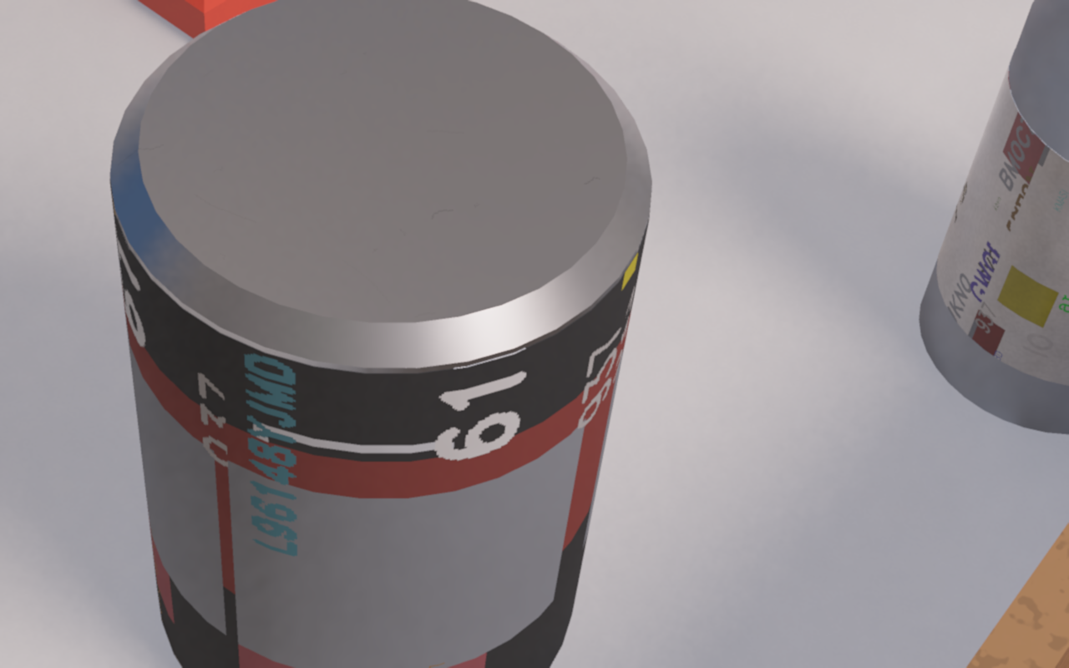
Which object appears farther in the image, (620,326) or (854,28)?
(854,28)

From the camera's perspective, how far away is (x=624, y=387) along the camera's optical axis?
1.211 feet

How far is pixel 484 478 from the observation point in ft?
0.828

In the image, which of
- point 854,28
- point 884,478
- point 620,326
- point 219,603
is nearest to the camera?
point 620,326

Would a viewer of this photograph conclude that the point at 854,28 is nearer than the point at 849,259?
No

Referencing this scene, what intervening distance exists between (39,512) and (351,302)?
13.1cm

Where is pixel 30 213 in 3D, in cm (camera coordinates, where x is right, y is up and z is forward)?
(-10.5, 2.5, 38.6)

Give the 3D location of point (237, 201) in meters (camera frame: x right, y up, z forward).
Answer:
(-0.039, 0.017, 0.240)

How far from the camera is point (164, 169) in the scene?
24.3 cm

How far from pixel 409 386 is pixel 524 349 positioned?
0.015 metres

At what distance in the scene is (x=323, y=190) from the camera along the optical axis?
24.3 centimetres

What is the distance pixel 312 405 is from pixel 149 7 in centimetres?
22.0

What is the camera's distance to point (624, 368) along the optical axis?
37.2cm

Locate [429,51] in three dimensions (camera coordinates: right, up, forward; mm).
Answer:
(-15, 40, 263)

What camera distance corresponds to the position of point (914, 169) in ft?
1.375

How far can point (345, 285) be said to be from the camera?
0.761ft

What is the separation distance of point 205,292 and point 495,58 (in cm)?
5.9

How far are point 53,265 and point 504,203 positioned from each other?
0.533 ft

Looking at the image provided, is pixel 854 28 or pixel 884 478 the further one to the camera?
pixel 854 28

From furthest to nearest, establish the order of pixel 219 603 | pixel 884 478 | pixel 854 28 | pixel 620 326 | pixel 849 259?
pixel 854 28 → pixel 849 259 → pixel 884 478 → pixel 219 603 → pixel 620 326

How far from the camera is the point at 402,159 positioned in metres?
0.248

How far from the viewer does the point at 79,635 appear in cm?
32.1

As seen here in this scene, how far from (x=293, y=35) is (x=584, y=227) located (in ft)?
0.176
